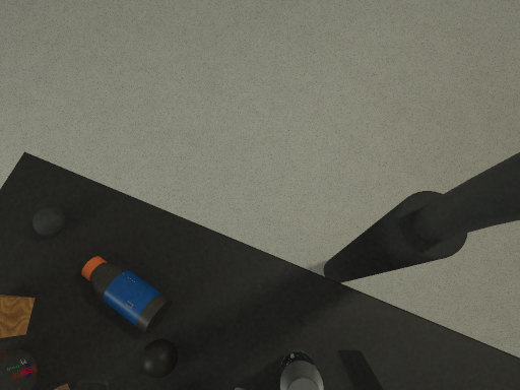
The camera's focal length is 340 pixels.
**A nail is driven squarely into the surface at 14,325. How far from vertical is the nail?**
90°

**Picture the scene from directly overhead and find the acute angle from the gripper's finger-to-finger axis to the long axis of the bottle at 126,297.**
31°

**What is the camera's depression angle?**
73°

